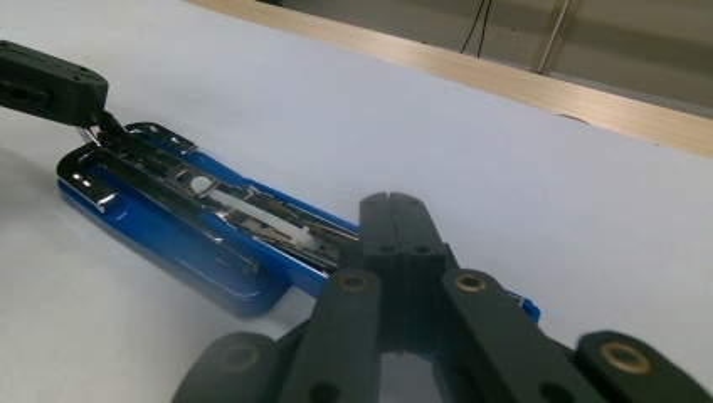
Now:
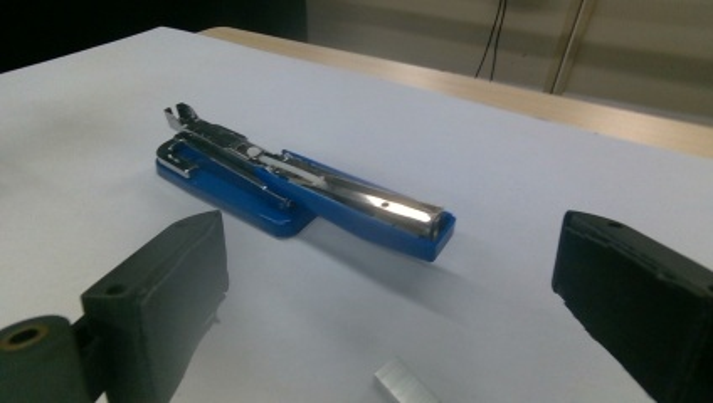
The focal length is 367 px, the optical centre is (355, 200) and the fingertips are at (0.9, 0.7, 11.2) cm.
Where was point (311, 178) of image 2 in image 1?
[289, 231]
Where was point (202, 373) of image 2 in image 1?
out of view
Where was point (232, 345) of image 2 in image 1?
out of view
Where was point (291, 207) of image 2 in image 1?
[259, 272]
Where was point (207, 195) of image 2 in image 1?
[134, 243]
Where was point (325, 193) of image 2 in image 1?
[311, 260]
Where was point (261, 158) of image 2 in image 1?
[213, 195]
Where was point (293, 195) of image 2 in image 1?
[261, 257]
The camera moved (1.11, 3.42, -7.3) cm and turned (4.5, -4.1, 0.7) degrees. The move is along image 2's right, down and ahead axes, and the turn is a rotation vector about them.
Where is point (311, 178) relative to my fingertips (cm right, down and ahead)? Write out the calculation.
Match in image 1: (289, 231)
Lens distortion: small
Without the rotation = (289, 231) rotated by (-4.5, 4.1, -0.7) degrees = (316, 260)
Shift in y = 260 − 178 = 82 px
Pixels from centre = 260 − 200 = 60 px
Depth = (focal length × move down − pixels from centre × move ahead) ÷ shift = (367 × 3.42 − 60 × (-7.3)) ÷ 82 = (1255.14 − (-438)) ÷ 82 = 1693.14 ÷ 82 = 20.6 cm
Right of the camera = (x − centre x) × depth ÷ focal length = (311 − 355) × 20.6 ÷ 367 = -2.5 cm
Down from the camera = (y − centre y) × depth ÷ focal length = (178 − 200) × 20.6 ÷ 367 = -1.2 cm
From the fingertips = (right, down, depth) − fingertips = (-2.5, -1.2, 20.6) − (0.9, 0.7, 11.2) = (-3.4, -1.9, 9.4) cm
If I closed now, would that point be between the fingertips? no
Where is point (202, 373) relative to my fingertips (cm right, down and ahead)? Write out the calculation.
Match in image 1: out of view, so can't triangulate
Depth by eye ≈ 15.3 cm
Right of the camera = (x − centre x) × depth ÷ focal length = (202 − 355) × 15.3 ÷ 367 = -6.4 cm
Down from the camera = (y − centre y) × depth ÷ focal length = (373 − 200) × 15.3 ÷ 367 = 7.2 cm
From the fingertips = (right, down, depth) − fingertips = (-6.4, 7.2, 15.3) − (0.9, 0.7, 11.2) = (-7.3, 6.5, 4.1) cm
If I closed now, would that point be between the fingertips? no
